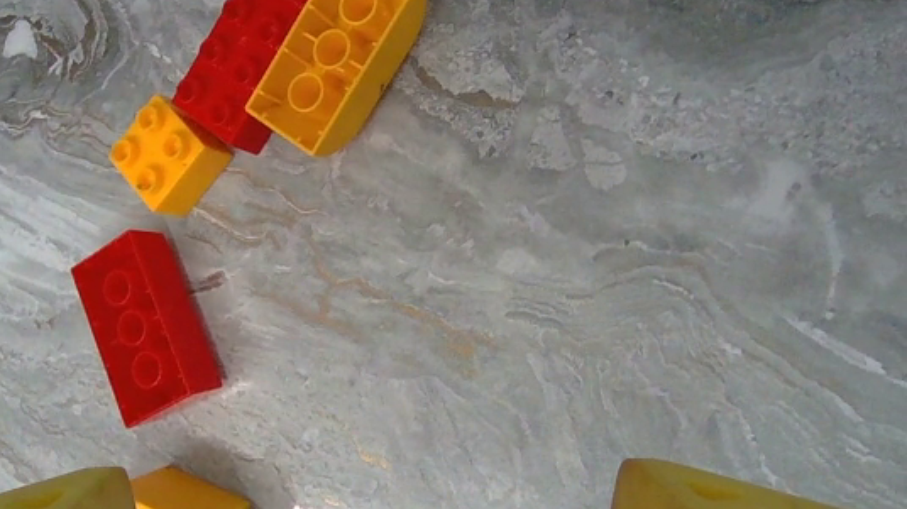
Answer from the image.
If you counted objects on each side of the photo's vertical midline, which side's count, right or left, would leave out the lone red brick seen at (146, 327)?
right
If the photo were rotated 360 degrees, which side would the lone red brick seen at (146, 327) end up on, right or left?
left
